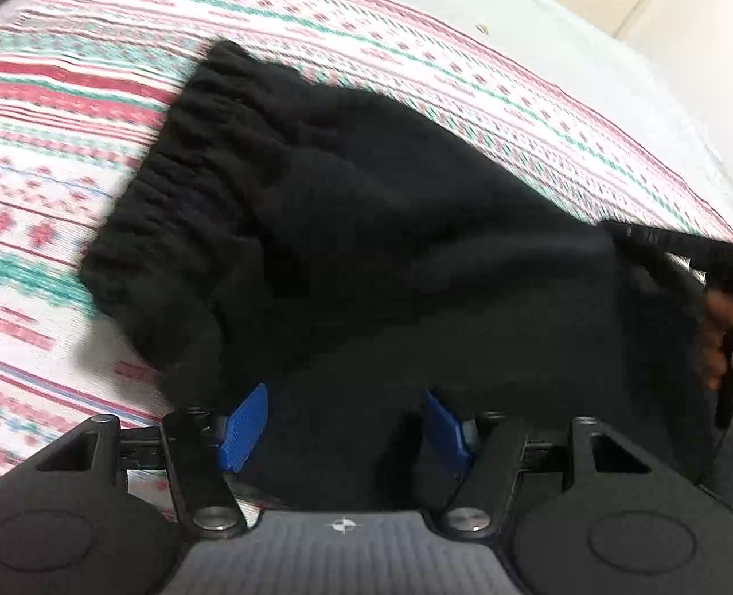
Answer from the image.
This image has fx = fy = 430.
Query: Distance of the surface at column 245, row 283 relative to the patterned blanket at column 11, row 179?
Result: about 7.1 inches
Query: Distance of the surface at column 76, row 137 relative to the surface at column 344, row 262?
Result: about 8.0 inches
Query: Distance of the surface at column 487, row 115 relative to the surface at column 66, row 423?
Result: about 16.7 inches
Query: Distance of the surface at column 246, row 332 relative to the surface at column 492, row 484?
Result: about 4.3 inches
Query: From this vantage point, how far off is the surface at column 66, row 423?
Result: about 5.7 inches
Query: depth from camera for the surface at column 245, row 283
Result: about 6.2 inches
